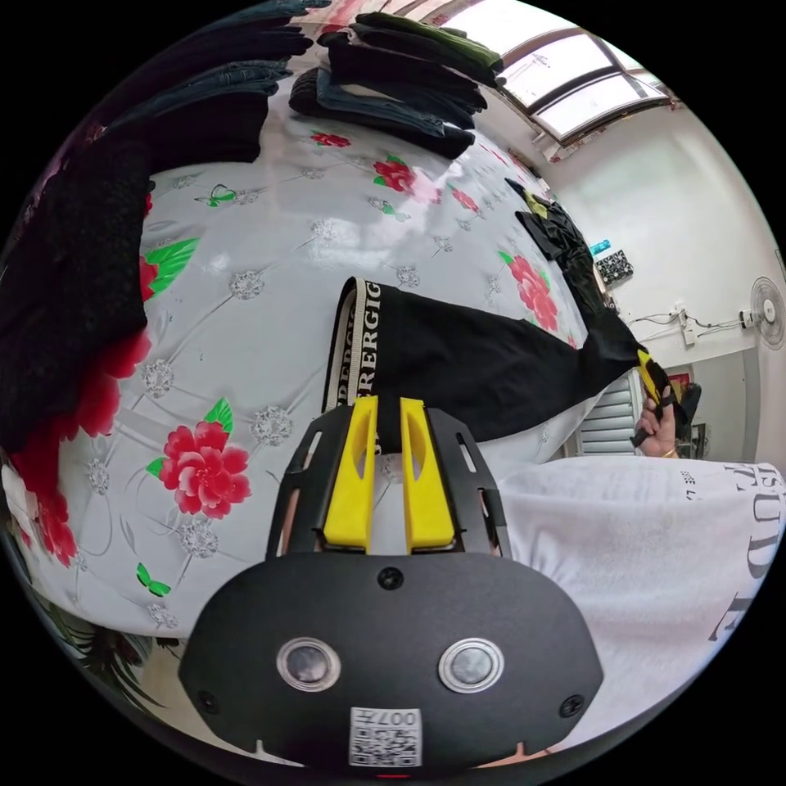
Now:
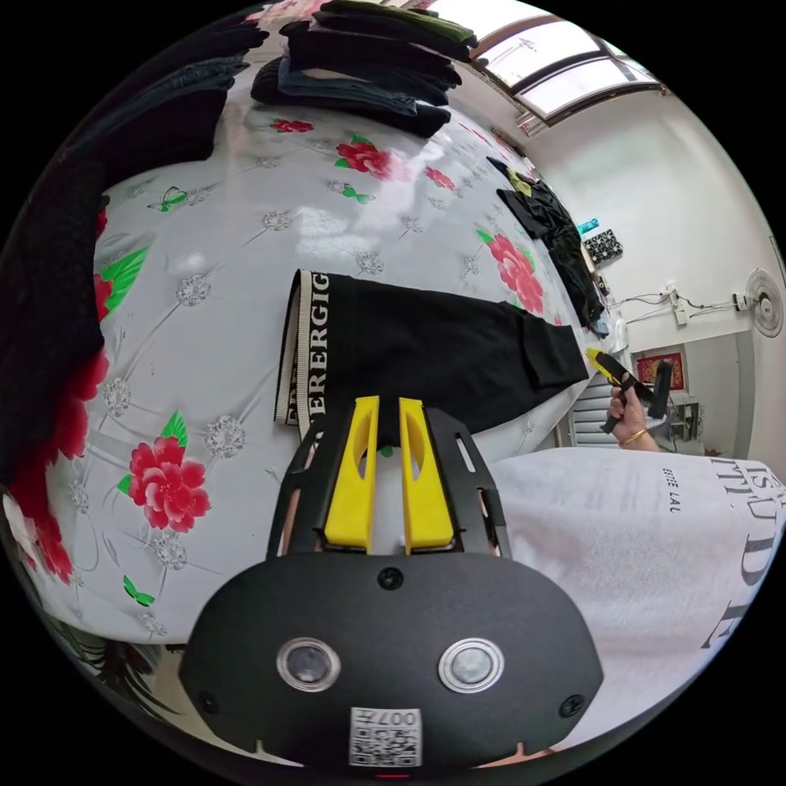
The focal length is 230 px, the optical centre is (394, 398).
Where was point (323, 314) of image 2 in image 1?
[375, 319]
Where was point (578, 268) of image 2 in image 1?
[590, 289]
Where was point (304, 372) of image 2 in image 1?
[356, 370]
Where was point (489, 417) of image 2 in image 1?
[510, 425]
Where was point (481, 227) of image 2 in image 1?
[502, 248]
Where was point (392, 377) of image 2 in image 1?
[428, 382]
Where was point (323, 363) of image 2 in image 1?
[373, 363]
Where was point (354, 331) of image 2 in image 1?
[400, 337]
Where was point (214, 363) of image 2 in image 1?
[265, 354]
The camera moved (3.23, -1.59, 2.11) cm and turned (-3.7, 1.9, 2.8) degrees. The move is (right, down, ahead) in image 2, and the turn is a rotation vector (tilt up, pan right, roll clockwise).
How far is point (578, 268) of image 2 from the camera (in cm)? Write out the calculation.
In image 1: (590, 289)
Lens distortion: too large to triangulate
Depth by eye: about 68.9 cm
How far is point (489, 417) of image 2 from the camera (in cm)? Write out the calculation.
In image 1: (510, 425)
Lens distortion: too large to triangulate
Depth by eye: about 31.4 cm
